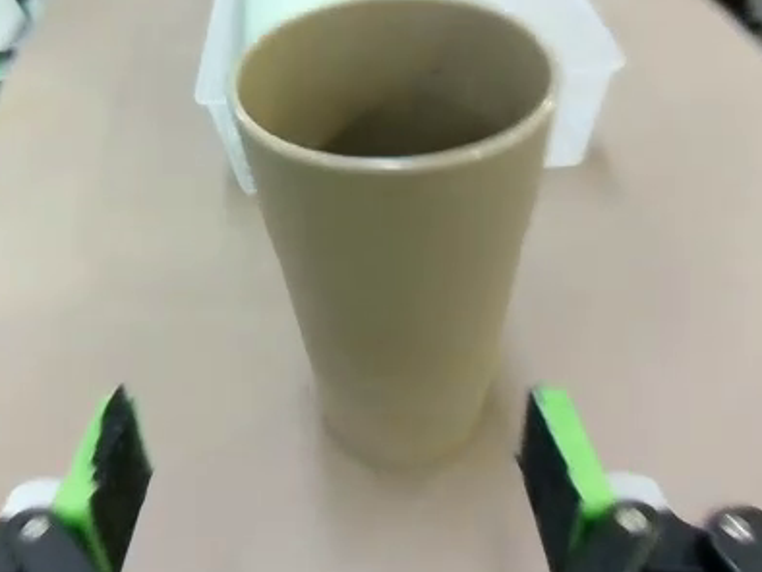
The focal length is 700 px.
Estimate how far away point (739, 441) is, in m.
0.241
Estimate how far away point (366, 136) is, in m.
0.231
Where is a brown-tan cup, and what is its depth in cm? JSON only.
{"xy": [393, 116], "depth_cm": 22.8}
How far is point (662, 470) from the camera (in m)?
0.239
